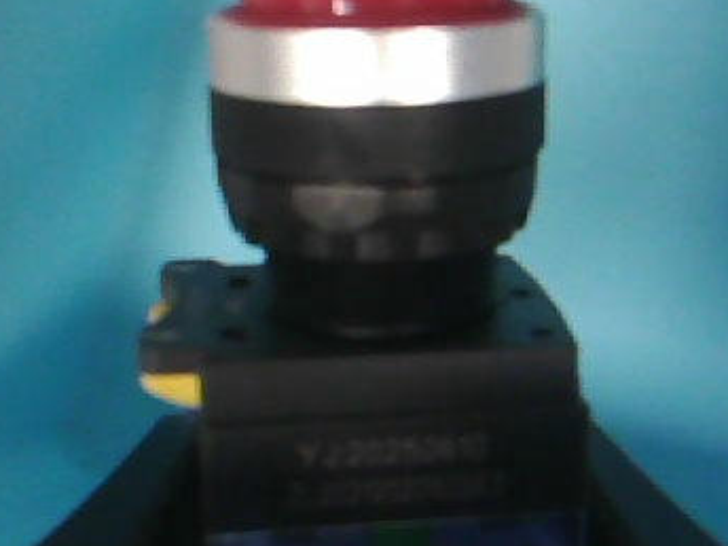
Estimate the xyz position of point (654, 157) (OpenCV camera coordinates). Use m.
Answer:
(0.075, -0.030, 0.266)

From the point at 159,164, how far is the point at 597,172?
11.6 cm

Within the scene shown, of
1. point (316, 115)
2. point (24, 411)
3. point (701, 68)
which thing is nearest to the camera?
point (316, 115)

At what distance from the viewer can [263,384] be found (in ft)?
0.288

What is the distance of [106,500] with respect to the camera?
92 millimetres

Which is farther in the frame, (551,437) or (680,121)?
(680,121)

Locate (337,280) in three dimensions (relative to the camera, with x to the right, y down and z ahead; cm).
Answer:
(-0.2, 0.1, 9.0)

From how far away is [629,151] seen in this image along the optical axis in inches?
10.51

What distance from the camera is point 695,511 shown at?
9.98 inches

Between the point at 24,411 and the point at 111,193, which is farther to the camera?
the point at 111,193

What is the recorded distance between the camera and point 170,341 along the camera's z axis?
9.2 centimetres

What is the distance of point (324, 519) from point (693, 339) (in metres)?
0.189

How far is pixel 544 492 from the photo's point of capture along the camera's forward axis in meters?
0.092

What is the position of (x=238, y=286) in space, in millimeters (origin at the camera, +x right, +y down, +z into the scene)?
(-13, 1, 106)

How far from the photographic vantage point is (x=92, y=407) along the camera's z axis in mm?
271

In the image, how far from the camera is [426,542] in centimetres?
9.1

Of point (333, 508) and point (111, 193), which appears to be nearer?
point (333, 508)

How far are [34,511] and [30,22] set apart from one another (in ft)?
0.339

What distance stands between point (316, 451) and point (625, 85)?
20.5 centimetres

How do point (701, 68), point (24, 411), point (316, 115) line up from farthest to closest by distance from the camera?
point (701, 68) → point (24, 411) → point (316, 115)

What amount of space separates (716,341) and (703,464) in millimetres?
30

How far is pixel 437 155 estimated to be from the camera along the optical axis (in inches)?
3.34

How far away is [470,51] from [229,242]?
0.198 metres
